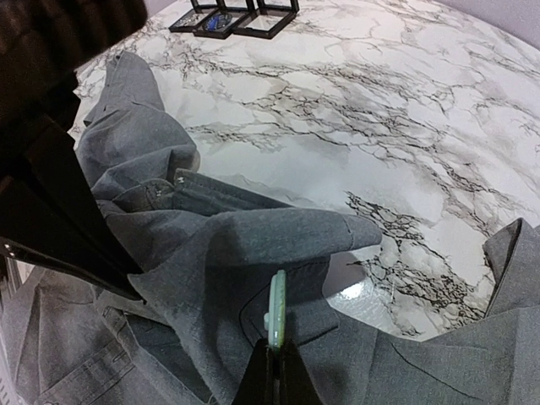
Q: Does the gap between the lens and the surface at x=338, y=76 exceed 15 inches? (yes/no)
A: no
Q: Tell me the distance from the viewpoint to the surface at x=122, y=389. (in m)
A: 0.181 metres
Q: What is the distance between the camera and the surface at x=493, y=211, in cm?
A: 18.6 centimetres
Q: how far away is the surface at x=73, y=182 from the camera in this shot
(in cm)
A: 8.8 centimetres
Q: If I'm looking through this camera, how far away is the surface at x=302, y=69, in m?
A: 0.300 metres
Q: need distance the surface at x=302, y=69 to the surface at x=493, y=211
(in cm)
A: 24.2 centimetres
